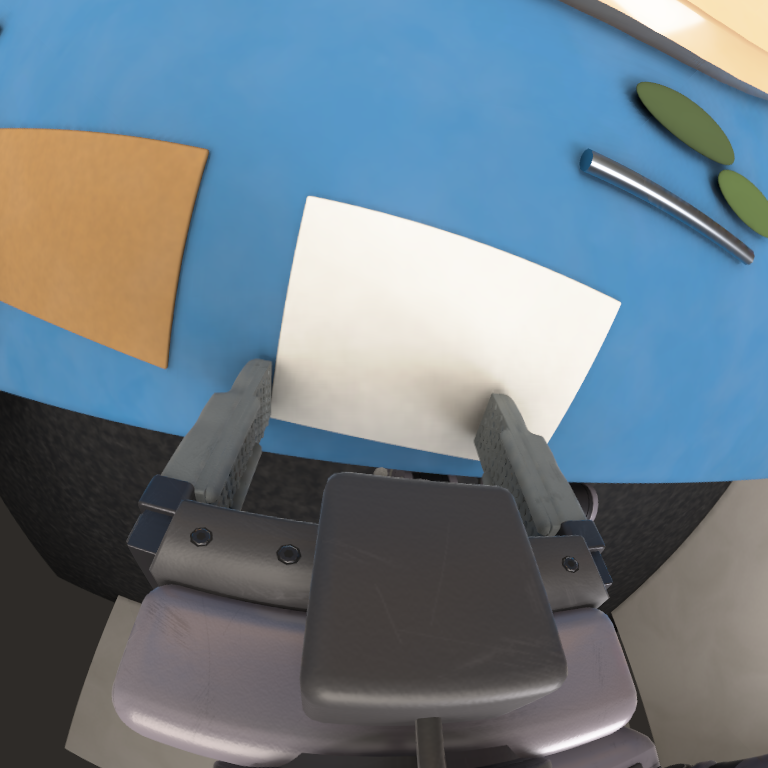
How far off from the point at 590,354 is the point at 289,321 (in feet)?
0.44

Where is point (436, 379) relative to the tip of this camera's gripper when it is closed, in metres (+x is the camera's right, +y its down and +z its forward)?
(0.025, -0.011, -0.002)

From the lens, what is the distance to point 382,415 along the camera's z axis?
165 millimetres

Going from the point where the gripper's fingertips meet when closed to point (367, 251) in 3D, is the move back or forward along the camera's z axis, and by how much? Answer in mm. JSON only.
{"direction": "back", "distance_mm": 30}

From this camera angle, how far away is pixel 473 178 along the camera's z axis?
11.6cm

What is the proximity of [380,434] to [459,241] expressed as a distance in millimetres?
93

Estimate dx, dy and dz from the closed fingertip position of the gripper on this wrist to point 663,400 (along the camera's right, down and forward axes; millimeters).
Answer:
(163, 1, 9)

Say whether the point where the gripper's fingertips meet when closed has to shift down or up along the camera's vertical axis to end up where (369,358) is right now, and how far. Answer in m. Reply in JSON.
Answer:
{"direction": "up", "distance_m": 0.019}

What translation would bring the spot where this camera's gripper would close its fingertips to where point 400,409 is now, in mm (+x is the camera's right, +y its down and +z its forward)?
(9, 3, 5)

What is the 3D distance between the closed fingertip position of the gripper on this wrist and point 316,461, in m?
1.02

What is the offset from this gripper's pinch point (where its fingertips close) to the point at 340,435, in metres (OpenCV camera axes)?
(-0.019, 0.016, 0.015)

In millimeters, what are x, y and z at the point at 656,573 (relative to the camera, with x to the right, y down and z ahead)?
(1819, 1265, 1723)

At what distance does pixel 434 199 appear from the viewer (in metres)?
0.12

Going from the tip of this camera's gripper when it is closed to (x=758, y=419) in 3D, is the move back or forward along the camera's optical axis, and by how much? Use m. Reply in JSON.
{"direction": "forward", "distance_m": 0.022}

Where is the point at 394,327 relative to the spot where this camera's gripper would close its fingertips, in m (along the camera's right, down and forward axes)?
(0.006, -0.031, -0.014)

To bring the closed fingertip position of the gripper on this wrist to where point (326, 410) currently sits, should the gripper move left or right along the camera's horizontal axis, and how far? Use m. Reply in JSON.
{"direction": "left", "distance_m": 0.024}

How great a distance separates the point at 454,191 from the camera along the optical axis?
119mm

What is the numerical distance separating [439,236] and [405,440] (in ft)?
0.31

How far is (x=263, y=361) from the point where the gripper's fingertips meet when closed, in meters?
0.05

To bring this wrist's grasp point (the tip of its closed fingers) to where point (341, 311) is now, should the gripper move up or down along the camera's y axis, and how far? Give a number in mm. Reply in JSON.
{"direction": "up", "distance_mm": 37}
